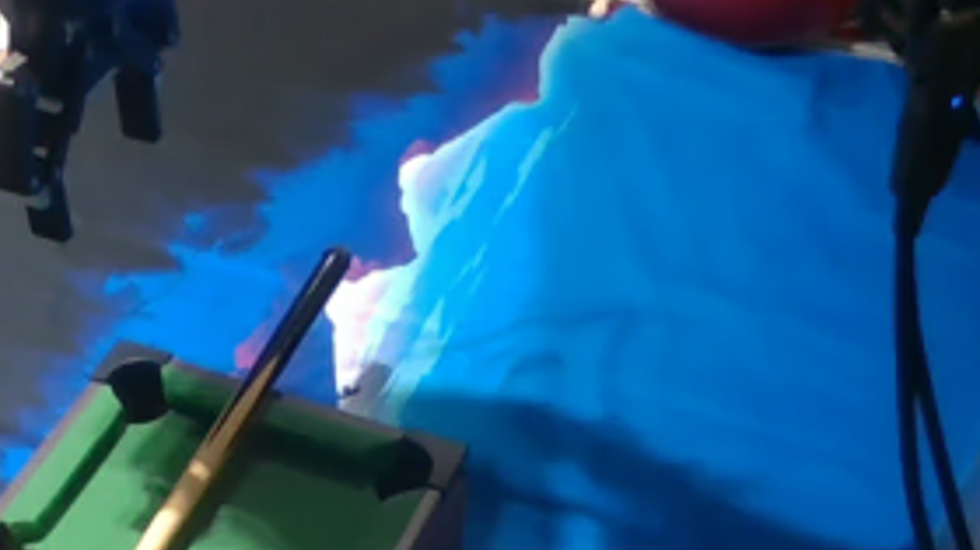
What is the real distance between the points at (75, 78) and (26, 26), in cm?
3.5
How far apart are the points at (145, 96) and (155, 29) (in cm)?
3.4
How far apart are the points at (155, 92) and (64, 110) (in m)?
0.091
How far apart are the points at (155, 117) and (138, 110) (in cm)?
1.1
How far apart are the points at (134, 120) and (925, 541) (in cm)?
44.7
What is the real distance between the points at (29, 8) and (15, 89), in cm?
3.7
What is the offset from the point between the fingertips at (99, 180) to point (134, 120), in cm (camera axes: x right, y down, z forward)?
1.6, -3.5, 2.0
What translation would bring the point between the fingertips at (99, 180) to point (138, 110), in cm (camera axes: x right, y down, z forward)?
1.8, -3.9, 1.3
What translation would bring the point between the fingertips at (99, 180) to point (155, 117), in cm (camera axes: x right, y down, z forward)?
2.8, -3.5, 1.1
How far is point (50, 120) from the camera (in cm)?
75.5
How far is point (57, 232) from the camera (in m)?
0.795
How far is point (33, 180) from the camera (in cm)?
74.9
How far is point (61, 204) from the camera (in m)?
0.782
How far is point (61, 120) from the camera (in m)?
0.753
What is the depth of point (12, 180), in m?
0.747
